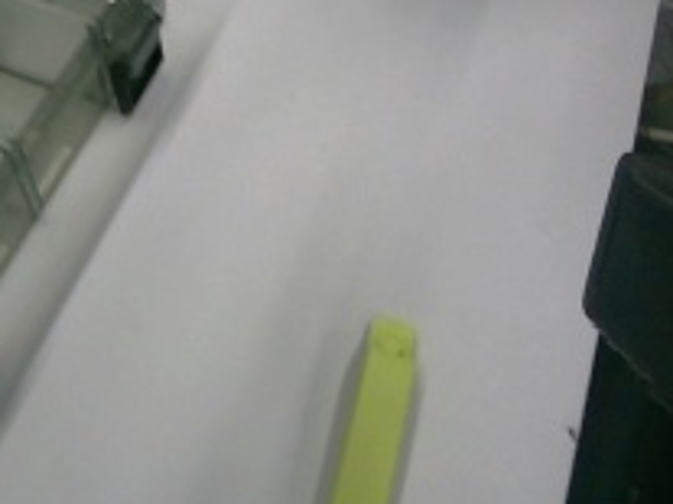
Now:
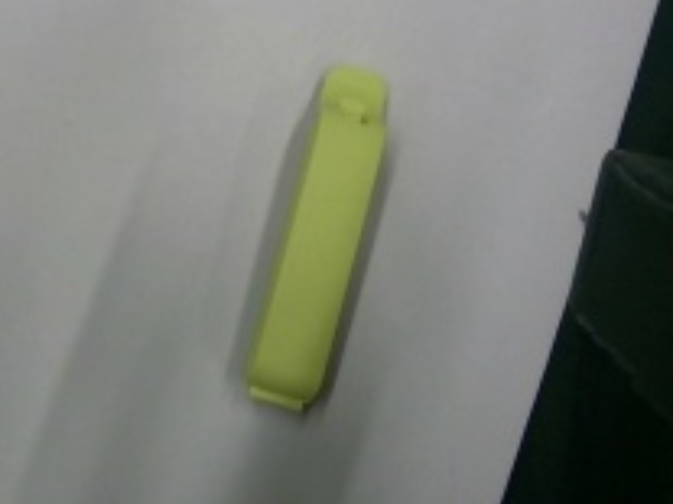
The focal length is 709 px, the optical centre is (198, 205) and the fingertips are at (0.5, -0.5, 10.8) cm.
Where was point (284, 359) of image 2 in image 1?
out of view
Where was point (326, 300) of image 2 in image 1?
[380, 484]
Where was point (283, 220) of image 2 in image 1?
[344, 426]
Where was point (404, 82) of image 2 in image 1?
[428, 331]
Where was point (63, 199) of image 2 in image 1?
[184, 406]
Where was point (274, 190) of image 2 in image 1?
[337, 404]
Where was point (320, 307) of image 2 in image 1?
[377, 487]
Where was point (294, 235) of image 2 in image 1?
[352, 437]
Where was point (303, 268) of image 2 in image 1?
[361, 458]
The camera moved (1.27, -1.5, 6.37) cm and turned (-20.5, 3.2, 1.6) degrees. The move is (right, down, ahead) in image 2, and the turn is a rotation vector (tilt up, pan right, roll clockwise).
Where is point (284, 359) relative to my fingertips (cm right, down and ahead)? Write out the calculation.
Match in image 1: out of view, so can't triangulate
Depth by eye ≈ 12.9 cm
Right of the camera = (x - centre x) * depth / focal length = (284 - 198) * 12.9 / 709 = 1.6 cm
Down from the camera = (y - centre y) * depth / focal length = (359 - 205) * 12.9 / 709 = 2.8 cm
From the fingertips = (right, down, depth) - fingertips = (1.6, 2.8, 12.9) - (0.5, -0.5, 10.8) = (1.1, 3.3, 2.1) cm
Between the fingers? no
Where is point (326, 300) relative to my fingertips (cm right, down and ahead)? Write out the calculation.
Match in image 1: (380, 484)
Lens distortion: small
With the camera's turn undone = (380, 484) rotated by (20.5, -3.2, -1.6) degrees = (331, 211)
Disparity in y = 211 - 300 = -89 px
Pixels from centre = 211 - 205 = 6 px
Depth = (focal length * move down - pixels from centre * move ahead) / disparity = (709 * (-1.5) - 6 * 6.37) / (-89) = (-1063.5 - 38.22) / (-89) = -1101.72 / (-89) = 12.4 cm
Right of the camera = (x - centre x) * depth / focal length = (326 - 198) * 12.4 / 709 = 2.2 cm
Down from the camera = (y - centre y) * depth / focal length = (300 - 205) * 12.4 / 709 = 1.7 cm
From the fingertips = (right, down, depth) - fingertips = (2.2, 1.7, 12.4) - (0.5, -0.5, 10.8) = (1.7, 2.2, 1.6) cm
Between the fingers? no
